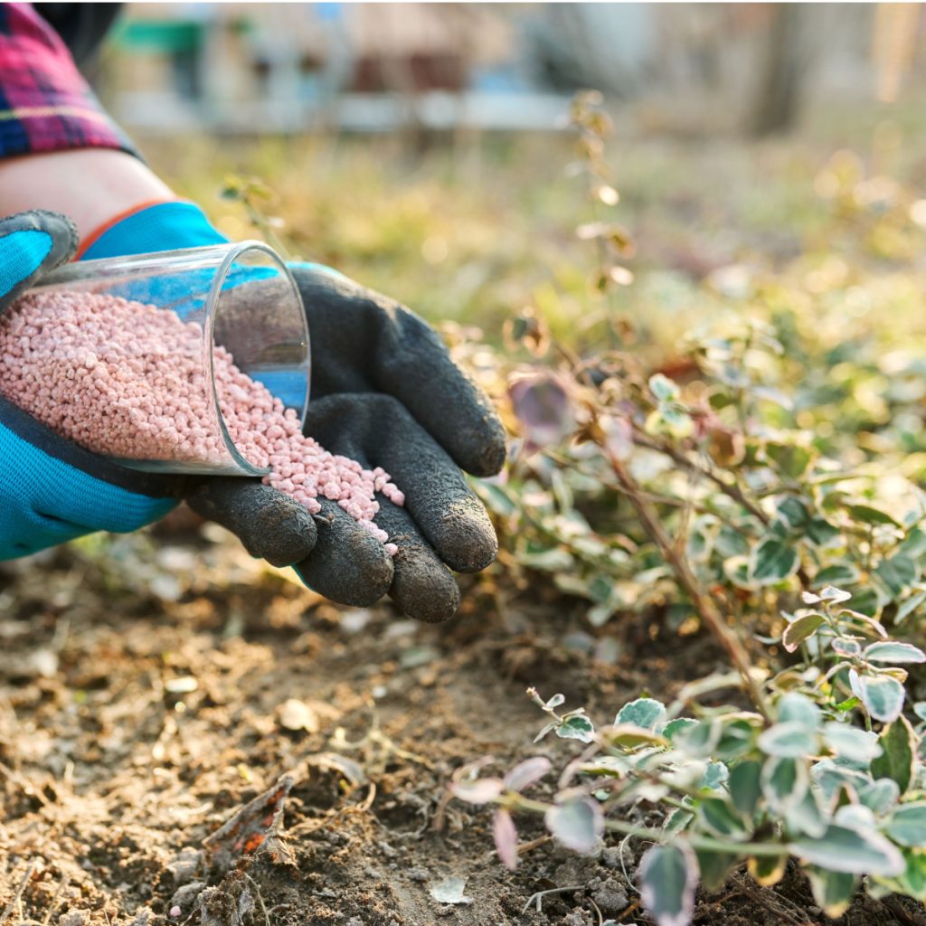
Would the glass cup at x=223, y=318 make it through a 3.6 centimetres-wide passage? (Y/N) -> N.
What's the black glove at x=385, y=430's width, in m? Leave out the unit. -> 0.105
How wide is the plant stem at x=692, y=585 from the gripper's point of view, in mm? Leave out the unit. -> 5
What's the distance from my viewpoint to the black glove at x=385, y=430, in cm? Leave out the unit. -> 53.2
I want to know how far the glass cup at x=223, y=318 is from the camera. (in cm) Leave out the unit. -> 55.3
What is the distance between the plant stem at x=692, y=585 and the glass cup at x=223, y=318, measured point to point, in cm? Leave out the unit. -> 19.4
